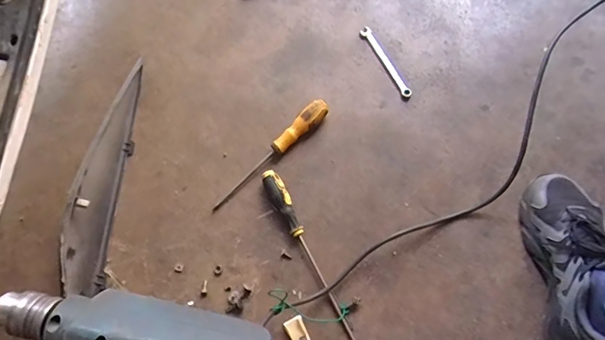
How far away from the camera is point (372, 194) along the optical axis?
67.2cm

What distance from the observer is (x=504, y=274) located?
0.631 m

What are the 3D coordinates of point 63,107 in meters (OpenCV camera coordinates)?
(-0.420, -0.109, 0.746)

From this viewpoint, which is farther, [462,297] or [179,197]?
[179,197]

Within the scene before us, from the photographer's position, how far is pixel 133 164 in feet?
2.311

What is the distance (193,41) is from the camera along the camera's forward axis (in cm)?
79.3

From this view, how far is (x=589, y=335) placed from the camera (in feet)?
1.681

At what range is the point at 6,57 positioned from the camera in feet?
1.373

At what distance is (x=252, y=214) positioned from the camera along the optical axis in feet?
2.194

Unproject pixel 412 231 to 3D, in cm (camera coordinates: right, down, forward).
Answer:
(17.1, 9.5, 65.0)

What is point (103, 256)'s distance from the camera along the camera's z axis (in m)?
0.641

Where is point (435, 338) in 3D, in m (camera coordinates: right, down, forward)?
(0.191, 0.242, 0.603)

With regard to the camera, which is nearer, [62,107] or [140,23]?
[62,107]

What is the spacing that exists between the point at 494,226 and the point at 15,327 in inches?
24.09

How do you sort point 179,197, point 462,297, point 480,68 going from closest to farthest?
point 462,297, point 179,197, point 480,68

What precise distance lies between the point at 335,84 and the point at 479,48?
27.3cm

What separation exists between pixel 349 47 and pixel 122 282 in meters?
0.548

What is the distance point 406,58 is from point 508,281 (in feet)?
1.358

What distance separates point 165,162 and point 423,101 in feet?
1.491

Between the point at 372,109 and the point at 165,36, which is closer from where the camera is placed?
the point at 372,109

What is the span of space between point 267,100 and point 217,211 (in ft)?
0.709

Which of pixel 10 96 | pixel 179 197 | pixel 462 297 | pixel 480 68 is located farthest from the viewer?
pixel 480 68

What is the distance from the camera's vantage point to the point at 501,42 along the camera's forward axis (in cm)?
77.1
